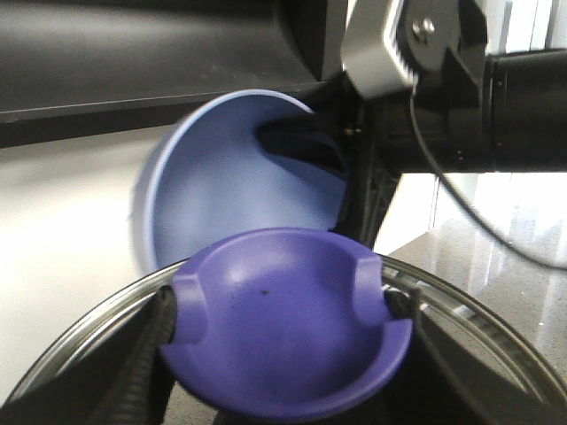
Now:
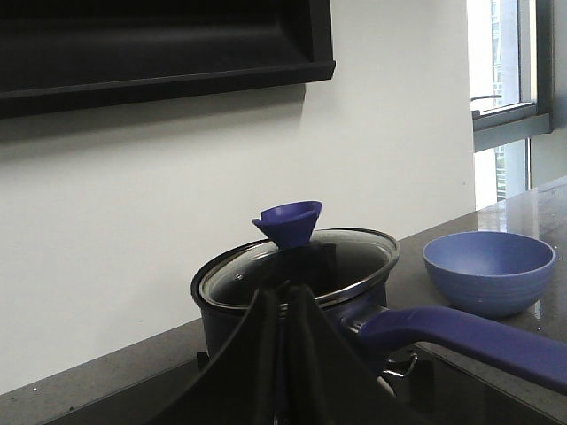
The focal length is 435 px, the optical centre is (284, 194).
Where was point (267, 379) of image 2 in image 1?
on the gripper
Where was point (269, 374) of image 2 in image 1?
on the gripper
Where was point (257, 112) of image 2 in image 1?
hidden
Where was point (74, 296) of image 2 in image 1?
out of view
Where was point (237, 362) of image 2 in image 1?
on the gripper
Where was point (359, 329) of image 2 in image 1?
out of view
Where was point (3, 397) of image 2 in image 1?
out of view
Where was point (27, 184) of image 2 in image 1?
out of view
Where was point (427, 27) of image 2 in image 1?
hidden
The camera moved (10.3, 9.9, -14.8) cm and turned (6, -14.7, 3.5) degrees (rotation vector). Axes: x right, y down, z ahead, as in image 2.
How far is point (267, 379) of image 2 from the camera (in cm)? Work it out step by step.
In image 1: it moves with the camera, so can't triangulate
Depth ≈ 7.2 cm
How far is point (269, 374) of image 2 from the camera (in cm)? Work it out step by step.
In image 1: it moves with the camera, so can't triangulate
Depth ≈ 7.4 cm
